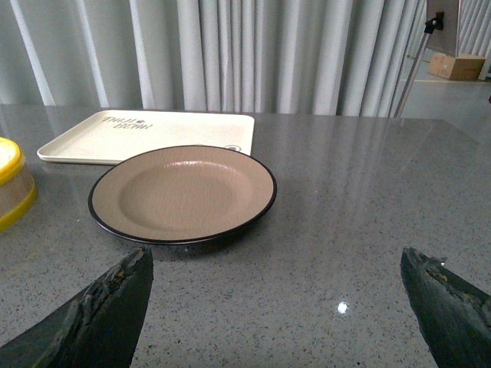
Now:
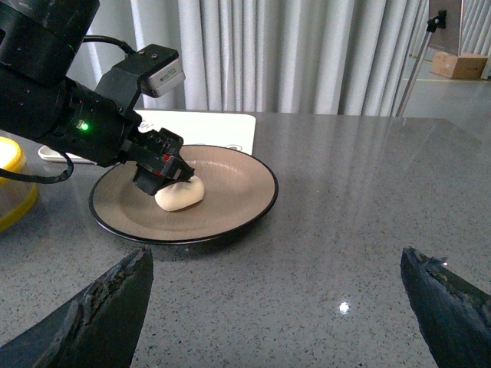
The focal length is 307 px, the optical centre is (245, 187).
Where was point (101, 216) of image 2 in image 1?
[101, 216]
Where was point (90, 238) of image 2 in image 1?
[89, 238]
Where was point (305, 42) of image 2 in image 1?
[304, 43]
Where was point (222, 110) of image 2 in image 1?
[221, 111]
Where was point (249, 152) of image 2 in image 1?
[248, 153]
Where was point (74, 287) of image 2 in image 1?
[74, 287]
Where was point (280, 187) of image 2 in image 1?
[278, 187]
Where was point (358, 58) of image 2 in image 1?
[356, 59]
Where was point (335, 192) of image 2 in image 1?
[333, 193]
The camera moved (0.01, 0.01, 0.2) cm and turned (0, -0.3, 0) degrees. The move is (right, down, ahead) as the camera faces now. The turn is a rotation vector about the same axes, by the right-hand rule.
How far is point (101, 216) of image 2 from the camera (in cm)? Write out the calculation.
In image 1: (101, 216)
Lens distortion: small
With the camera's turn undone = (101, 216) rotated by (0, 0.3, 0) degrees = (103, 216)
Disparity in x = 103 - 101 = 2 px, too small to triangulate
Depth by eye ≈ 30.7 cm
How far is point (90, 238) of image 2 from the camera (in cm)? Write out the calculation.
In image 1: (89, 238)
Lens distortion: small
With the camera's turn undone = (89, 238) rotated by (0, 0.3, 0) degrees = (91, 238)
Disparity in x = 91 - 90 = 1 px, too small to triangulate
Depth by eye ≈ 34.9 cm
